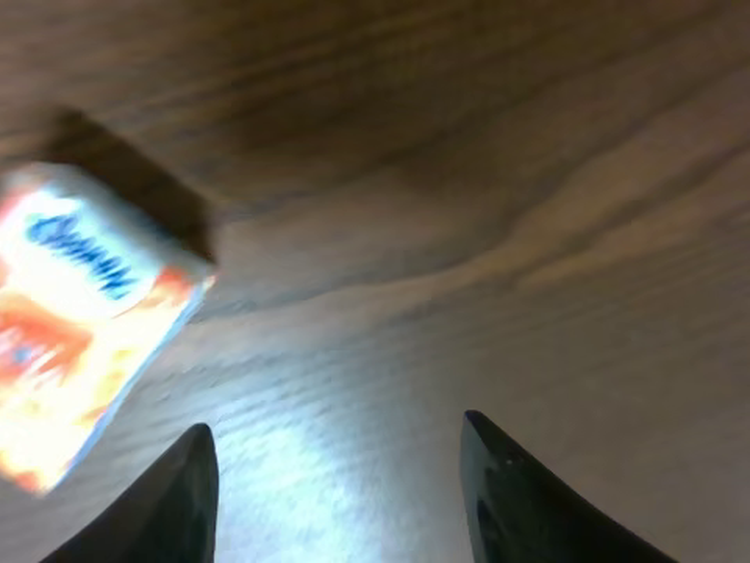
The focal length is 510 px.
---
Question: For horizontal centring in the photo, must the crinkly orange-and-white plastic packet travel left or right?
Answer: Right

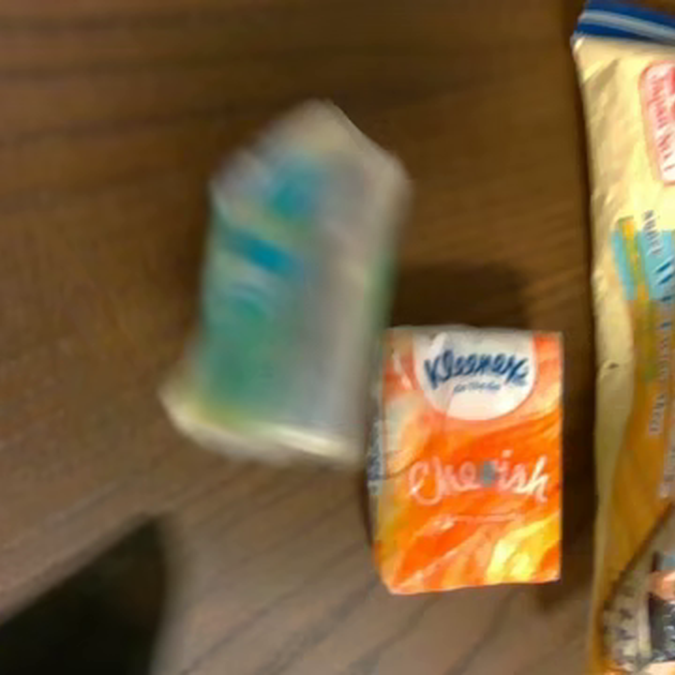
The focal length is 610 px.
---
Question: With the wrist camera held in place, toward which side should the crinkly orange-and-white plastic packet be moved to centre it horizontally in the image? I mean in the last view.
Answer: Left

